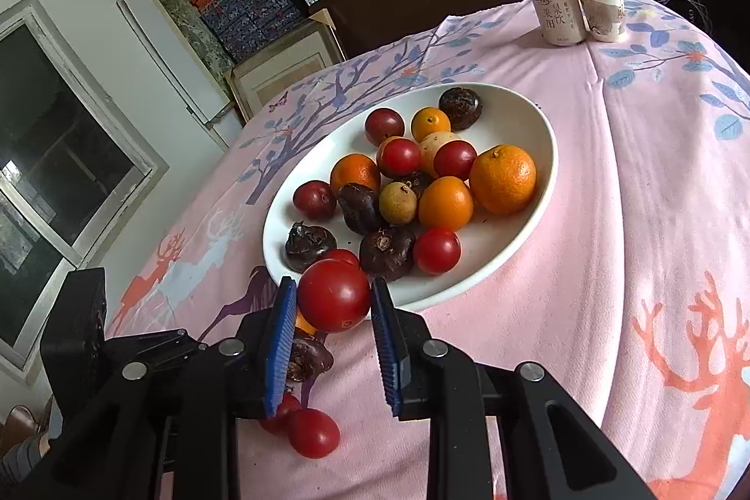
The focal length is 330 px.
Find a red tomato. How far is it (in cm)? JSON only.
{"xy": [335, 294], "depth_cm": 11.3}
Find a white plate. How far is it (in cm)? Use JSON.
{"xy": [491, 235], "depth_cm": 19.4}
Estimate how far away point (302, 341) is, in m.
0.189
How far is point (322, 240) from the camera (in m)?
0.251
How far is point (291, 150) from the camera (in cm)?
48.5
